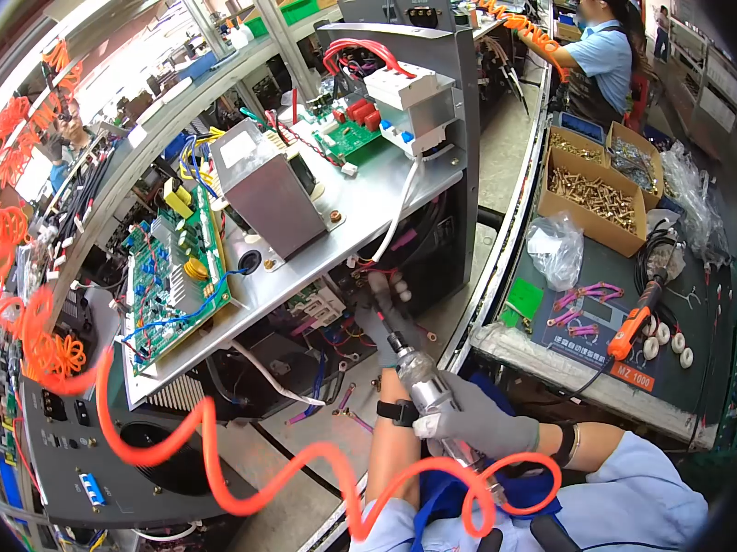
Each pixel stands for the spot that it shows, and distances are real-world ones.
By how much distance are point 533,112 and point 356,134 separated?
766mm

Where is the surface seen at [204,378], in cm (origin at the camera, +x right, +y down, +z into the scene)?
(-30.7, 19.9, 44.7)

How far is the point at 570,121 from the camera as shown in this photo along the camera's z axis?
0.58 metres

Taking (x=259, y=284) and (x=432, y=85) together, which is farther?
(x=259, y=284)

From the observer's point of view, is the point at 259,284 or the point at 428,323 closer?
the point at 259,284

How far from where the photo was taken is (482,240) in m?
0.55

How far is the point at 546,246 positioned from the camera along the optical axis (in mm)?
465

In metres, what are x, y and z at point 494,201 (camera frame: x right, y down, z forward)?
(0.286, -0.167, 0.581)

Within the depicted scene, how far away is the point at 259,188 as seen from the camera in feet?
0.64

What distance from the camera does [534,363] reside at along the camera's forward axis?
39.8 cm

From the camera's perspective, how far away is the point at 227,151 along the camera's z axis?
8.42 inches

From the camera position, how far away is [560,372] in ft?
1.23

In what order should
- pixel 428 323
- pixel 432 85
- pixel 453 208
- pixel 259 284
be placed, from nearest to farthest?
1. pixel 432 85
2. pixel 259 284
3. pixel 453 208
4. pixel 428 323

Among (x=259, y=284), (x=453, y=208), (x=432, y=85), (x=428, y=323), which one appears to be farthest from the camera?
(x=428, y=323)

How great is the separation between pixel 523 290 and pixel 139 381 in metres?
0.61

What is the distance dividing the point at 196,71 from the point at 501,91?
3.180 feet

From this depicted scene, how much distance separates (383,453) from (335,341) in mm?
209

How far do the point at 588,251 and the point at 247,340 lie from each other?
63.2 cm

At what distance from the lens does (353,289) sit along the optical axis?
0.40 metres

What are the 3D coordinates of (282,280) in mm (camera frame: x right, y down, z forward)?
(-81, 4, 261)

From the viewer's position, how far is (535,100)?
2.351 ft

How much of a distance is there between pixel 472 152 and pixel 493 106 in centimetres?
74.7
